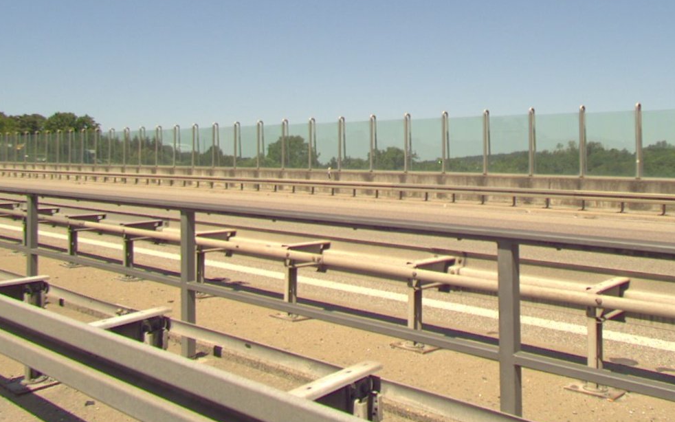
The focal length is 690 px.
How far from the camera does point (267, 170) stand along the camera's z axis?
118 feet

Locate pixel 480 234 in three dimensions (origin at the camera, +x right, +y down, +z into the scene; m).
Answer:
(3.17, 0.50, 15.24)

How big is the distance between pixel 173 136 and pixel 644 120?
28.0m

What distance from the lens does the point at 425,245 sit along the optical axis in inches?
501

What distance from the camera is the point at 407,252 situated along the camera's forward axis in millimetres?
11461

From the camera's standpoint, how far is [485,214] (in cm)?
2337

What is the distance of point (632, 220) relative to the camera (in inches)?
825

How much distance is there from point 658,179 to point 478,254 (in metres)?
13.7

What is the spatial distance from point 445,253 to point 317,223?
6424 mm

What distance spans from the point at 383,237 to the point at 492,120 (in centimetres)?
1357

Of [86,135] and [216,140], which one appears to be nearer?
[216,140]

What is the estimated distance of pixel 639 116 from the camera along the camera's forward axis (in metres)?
22.3

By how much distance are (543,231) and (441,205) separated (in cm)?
986

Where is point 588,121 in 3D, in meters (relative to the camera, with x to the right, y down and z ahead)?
(8.96, -3.09, 23.94)

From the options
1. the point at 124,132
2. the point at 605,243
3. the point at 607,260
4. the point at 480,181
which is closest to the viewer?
the point at 607,260

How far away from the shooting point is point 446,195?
91.4ft

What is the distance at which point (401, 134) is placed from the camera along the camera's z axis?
29562mm

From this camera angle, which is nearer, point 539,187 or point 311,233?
point 311,233

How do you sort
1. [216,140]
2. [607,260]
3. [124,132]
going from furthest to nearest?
[124,132] > [216,140] > [607,260]

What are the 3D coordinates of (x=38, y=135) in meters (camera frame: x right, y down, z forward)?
(-23.95, -5.92, 55.80)

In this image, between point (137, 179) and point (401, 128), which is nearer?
point (401, 128)

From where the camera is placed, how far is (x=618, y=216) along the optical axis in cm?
2159

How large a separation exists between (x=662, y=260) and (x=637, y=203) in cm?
1116
